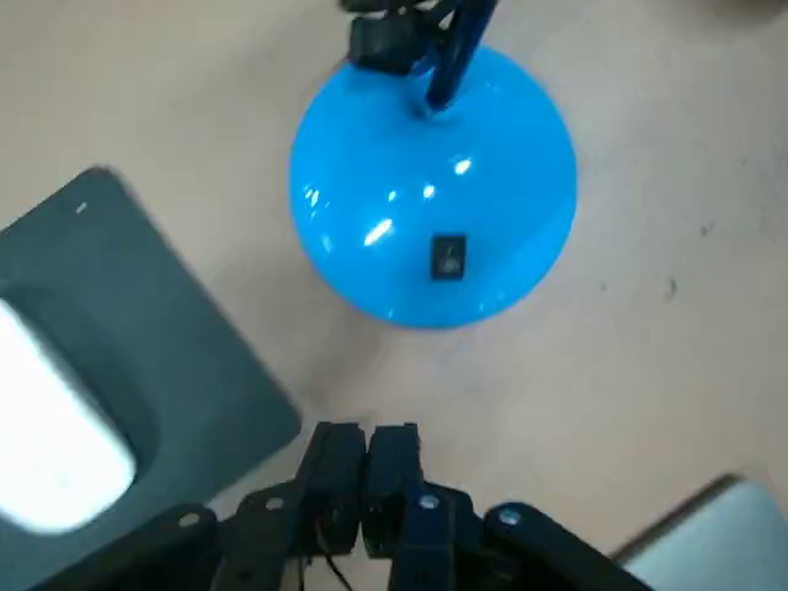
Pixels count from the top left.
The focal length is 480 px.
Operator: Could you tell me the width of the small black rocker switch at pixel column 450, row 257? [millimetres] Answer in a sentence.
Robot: Edge to edge, the small black rocker switch at pixel column 450, row 257 spans 14 mm.
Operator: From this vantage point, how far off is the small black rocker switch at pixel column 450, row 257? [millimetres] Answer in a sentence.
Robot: The small black rocker switch at pixel column 450, row 257 appears at a camera distance of 195 mm.
